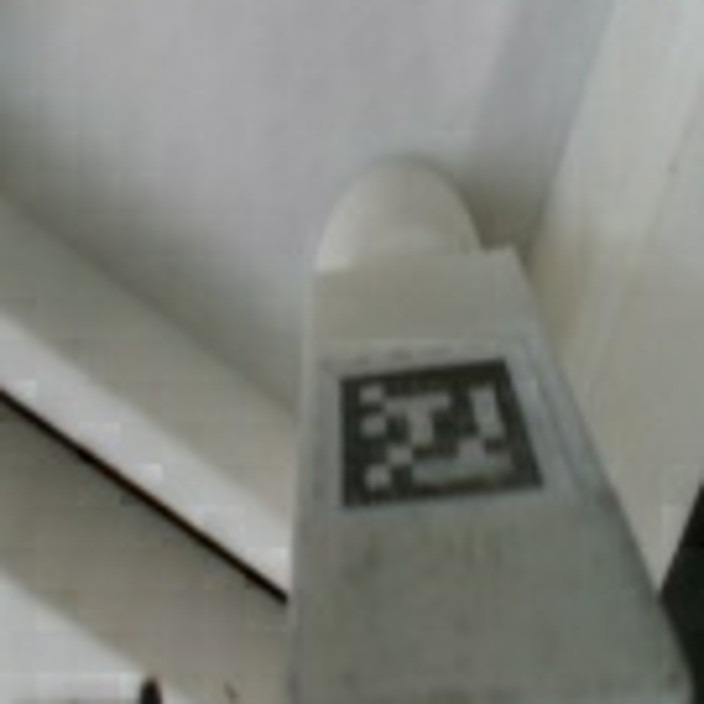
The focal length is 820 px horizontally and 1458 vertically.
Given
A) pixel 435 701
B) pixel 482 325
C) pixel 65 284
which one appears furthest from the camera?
pixel 65 284

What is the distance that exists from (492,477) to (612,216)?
51mm

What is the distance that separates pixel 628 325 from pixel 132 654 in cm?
8.5

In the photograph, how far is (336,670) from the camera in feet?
0.223

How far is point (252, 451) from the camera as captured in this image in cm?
14.1

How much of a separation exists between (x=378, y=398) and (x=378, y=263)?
0.027 meters

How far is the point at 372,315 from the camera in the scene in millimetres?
110

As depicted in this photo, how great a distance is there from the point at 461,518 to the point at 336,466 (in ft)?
0.048

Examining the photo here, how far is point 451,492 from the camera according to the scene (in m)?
0.083

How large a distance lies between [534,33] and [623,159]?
2.6 cm

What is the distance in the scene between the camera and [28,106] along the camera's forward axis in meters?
0.144

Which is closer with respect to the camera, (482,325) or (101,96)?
(482,325)

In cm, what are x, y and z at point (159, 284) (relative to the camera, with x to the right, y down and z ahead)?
(-3.6, -0.7, 15.1)

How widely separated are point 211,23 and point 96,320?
35 millimetres

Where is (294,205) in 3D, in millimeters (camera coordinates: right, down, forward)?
(-10, -15, 149)

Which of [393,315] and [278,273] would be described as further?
[278,273]

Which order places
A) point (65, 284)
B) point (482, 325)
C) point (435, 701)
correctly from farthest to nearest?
point (65, 284) > point (482, 325) > point (435, 701)

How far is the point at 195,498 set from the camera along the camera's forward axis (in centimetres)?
13.3

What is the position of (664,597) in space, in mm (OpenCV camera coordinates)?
(64, 28, 169)

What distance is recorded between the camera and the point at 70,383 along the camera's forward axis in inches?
5.06

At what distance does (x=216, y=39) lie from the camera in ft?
0.469

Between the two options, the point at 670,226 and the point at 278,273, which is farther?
the point at 278,273

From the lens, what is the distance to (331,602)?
0.074 meters
